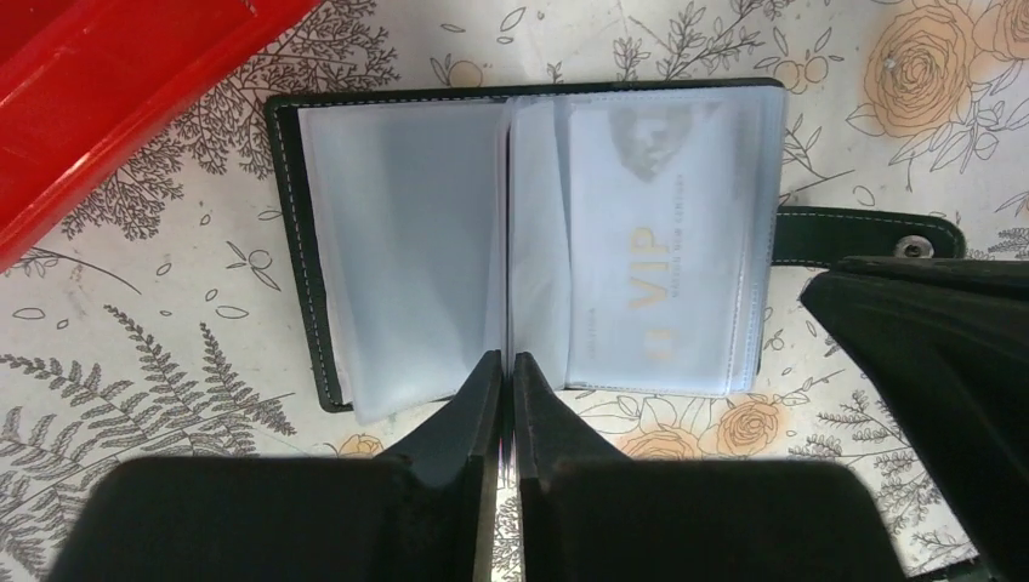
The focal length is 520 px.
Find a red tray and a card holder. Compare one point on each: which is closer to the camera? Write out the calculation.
Red tray: at (108, 61), depth ≈ 10.8 cm
Card holder: at (519, 193), depth ≈ 16.0 cm
Compare the depths: 10.8 < 16.0
Closer to the camera: red tray
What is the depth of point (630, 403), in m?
0.200
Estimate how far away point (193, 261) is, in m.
0.163
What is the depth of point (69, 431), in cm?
17.5
